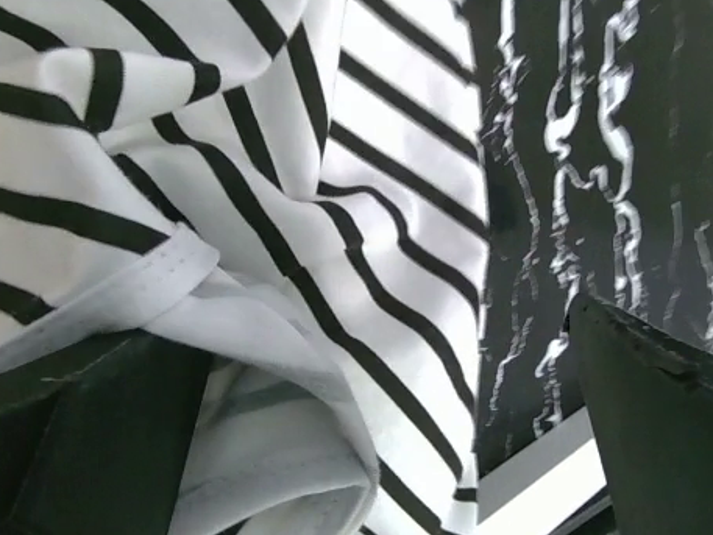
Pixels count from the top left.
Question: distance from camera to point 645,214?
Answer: Depth: 30.6 cm.

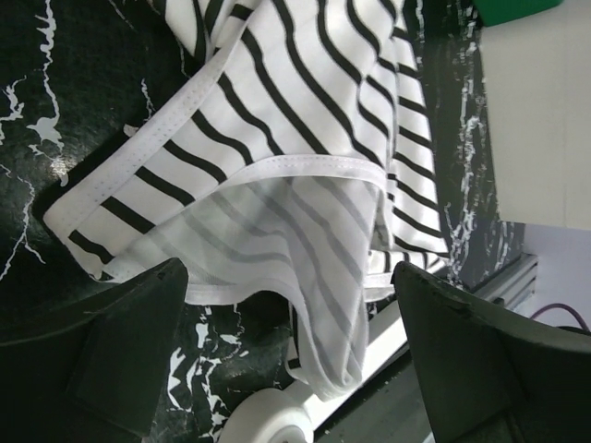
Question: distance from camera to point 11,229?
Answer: Depth: 13.3 cm.

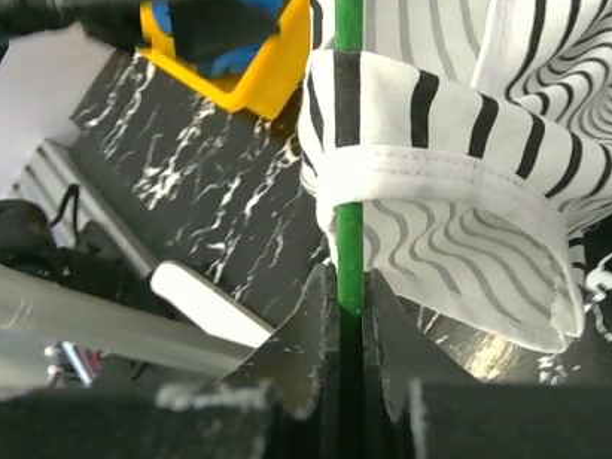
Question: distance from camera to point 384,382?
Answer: Depth: 8.1 cm.

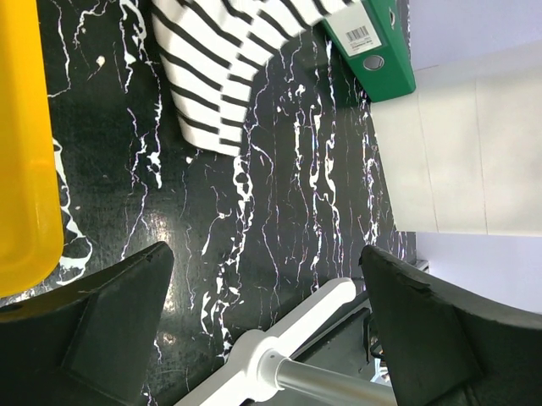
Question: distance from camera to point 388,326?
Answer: Depth: 11.6 cm.

